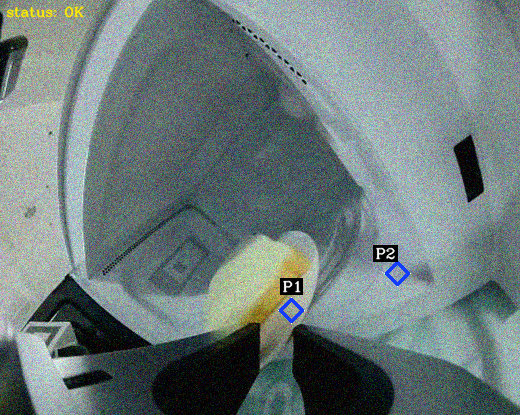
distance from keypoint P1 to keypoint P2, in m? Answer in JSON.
{"estimate_m": 0.073}
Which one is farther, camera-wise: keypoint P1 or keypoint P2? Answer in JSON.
{"estimate": "keypoint P1"}
